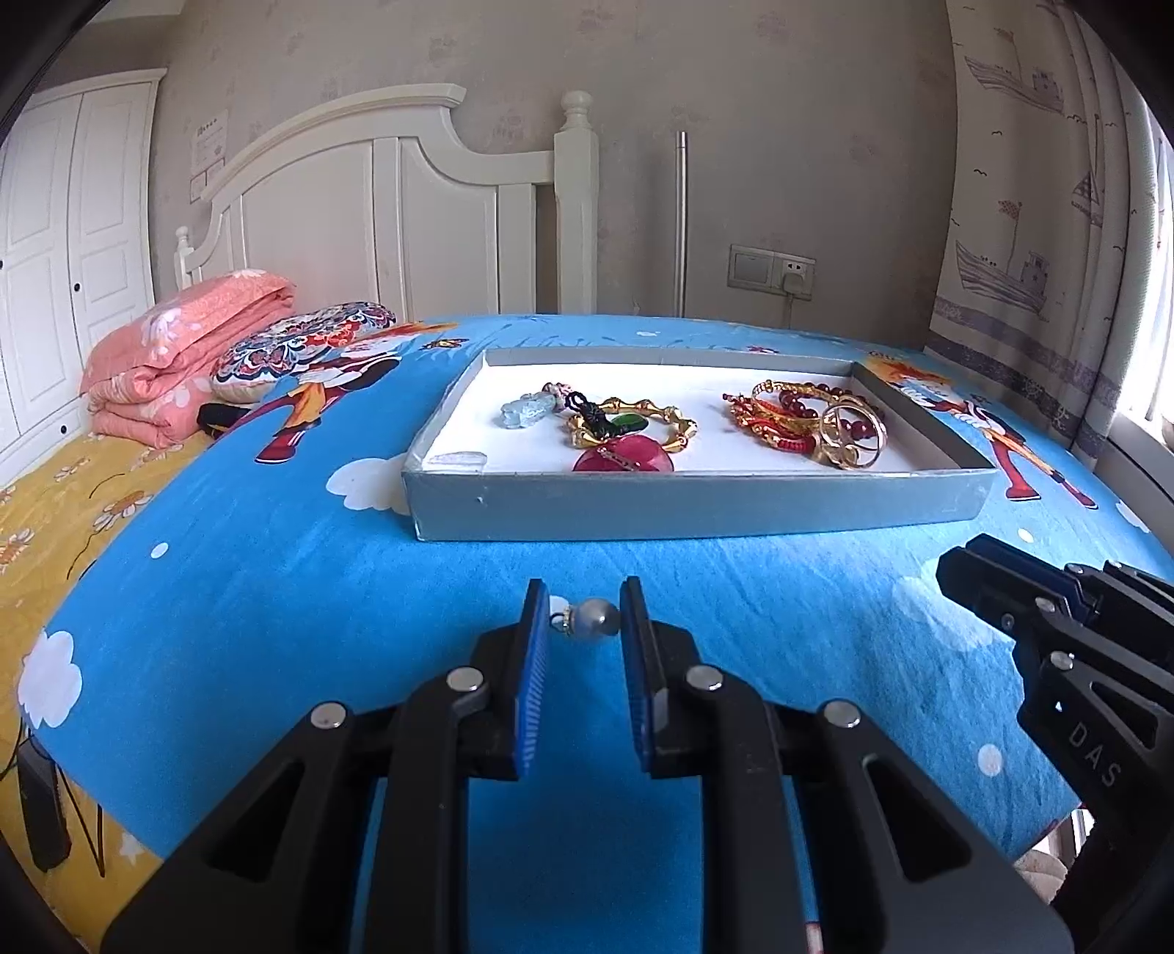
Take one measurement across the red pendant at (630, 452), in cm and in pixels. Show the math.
True span ≈ 3.5 cm
Edge pixels: (585, 452), (666, 453)
Span in pixels = √((666 − 585)² + (453 − 452)²) = 81 px
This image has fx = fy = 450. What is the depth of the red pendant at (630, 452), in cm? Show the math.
Depth = focal length × true span ÷ span in pixels = 450 × 3.5 ÷ 81 = 19.4 cm
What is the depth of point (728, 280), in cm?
79.6
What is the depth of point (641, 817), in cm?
8.7
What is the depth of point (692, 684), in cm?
7.4
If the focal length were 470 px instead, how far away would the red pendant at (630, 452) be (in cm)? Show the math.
Depth = focal length × true span ÷ span in pixels = 470 × 3.5 ÷ 81 = 20.3 cm
